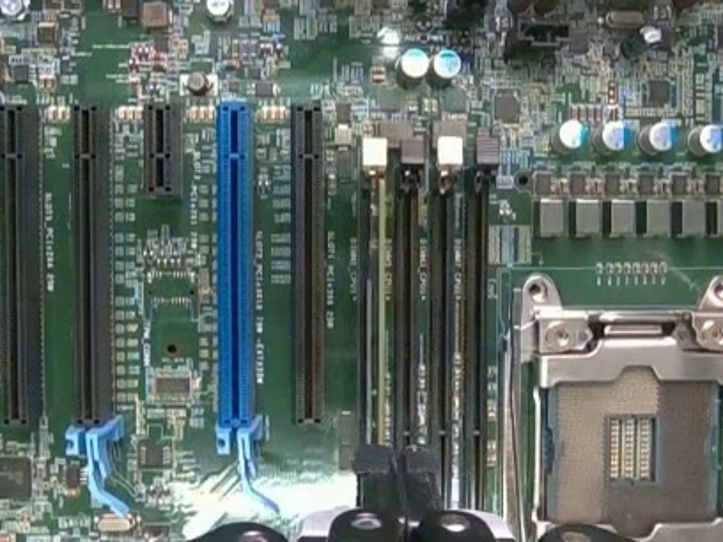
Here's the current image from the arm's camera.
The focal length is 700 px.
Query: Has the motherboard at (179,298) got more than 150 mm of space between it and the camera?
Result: Yes
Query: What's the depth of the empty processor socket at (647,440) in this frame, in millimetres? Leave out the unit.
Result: 210
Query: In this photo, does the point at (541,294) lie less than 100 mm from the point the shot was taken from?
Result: No
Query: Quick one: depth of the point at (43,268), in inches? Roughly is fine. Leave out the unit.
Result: 8
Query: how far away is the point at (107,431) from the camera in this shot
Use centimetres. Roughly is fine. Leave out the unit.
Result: 20
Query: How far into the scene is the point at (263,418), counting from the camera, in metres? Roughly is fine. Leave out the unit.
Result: 0.21
